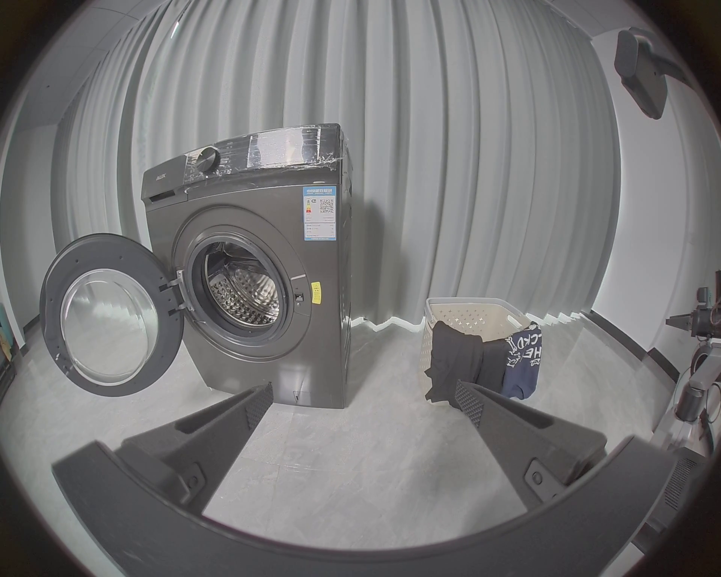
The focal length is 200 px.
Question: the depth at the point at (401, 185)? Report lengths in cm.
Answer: 88.3 centimeters

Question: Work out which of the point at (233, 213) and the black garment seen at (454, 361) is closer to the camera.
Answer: the point at (233, 213)

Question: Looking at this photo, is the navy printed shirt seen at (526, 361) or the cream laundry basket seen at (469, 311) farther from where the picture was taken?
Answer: the cream laundry basket

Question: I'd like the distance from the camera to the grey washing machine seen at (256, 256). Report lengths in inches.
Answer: 16.4 inches

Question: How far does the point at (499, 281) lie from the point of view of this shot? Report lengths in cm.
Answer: 106.6 centimeters

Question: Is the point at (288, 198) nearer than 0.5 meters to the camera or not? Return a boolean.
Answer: true

